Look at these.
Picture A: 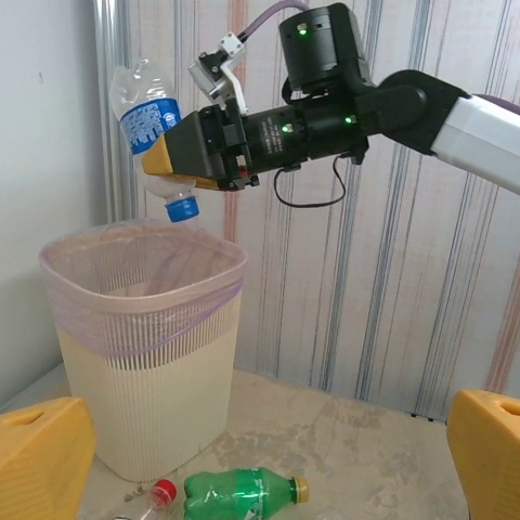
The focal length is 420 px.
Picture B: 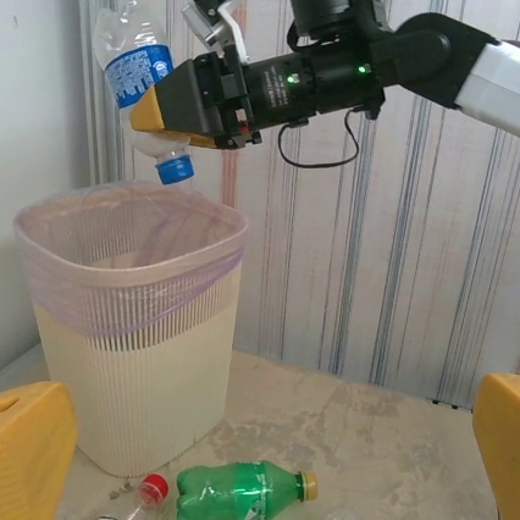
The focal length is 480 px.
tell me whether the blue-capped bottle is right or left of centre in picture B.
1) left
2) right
1
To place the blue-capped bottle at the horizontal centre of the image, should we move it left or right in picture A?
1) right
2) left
1
